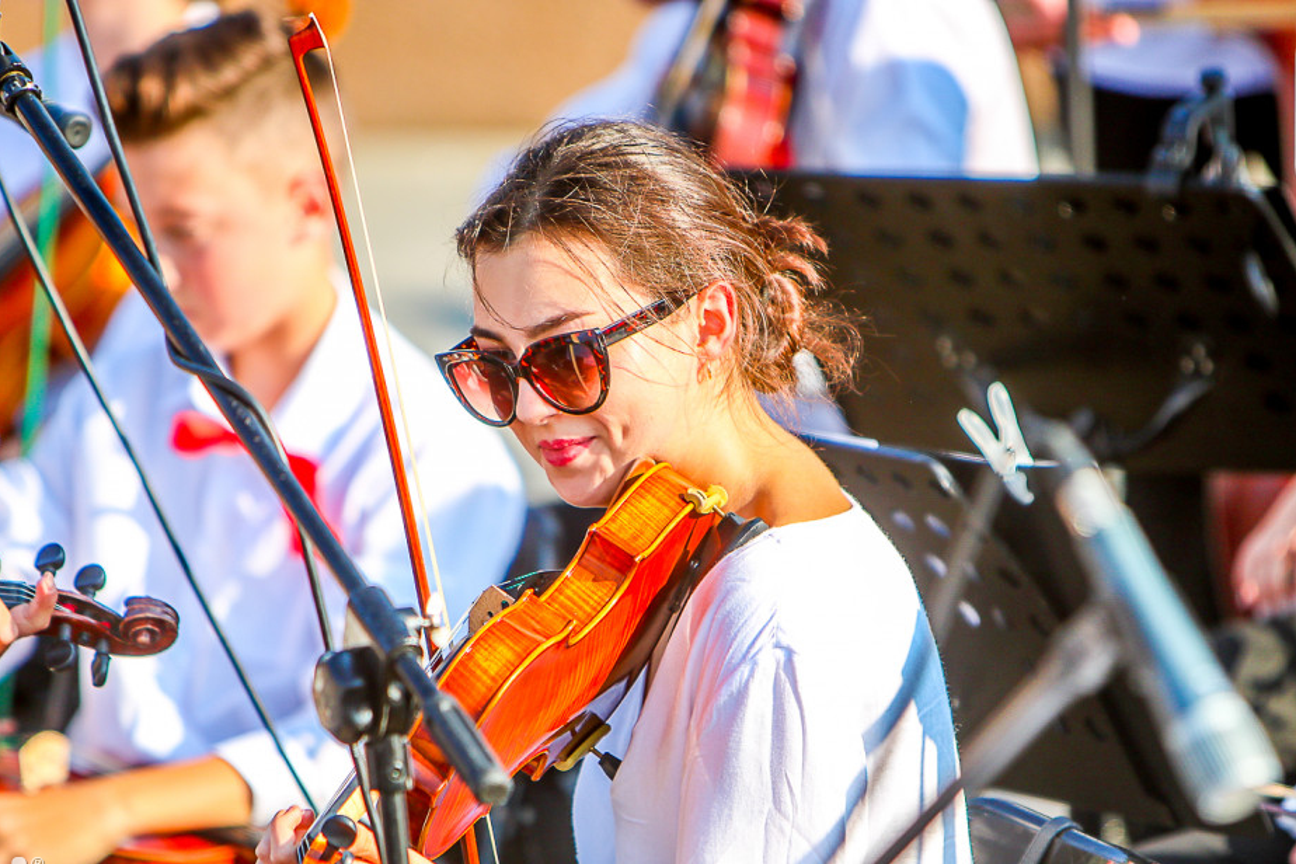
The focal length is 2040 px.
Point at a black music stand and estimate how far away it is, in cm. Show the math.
Pixel: (1010, 630)
Opposite edges: (867, 439), (1157, 825)
Span in pixels = sqrt((1157 - 867)^2 + (825 - 439)^2) = 483 px
True span: about 35.4 cm
Distance = focal length * true span / span in pixels = 2040 * 35.4 / 483 = 149.5 cm
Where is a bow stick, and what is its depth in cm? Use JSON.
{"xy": [362, 300], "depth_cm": 137.0}
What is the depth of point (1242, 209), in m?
1.79
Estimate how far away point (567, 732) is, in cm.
137.1
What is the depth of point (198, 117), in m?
1.97
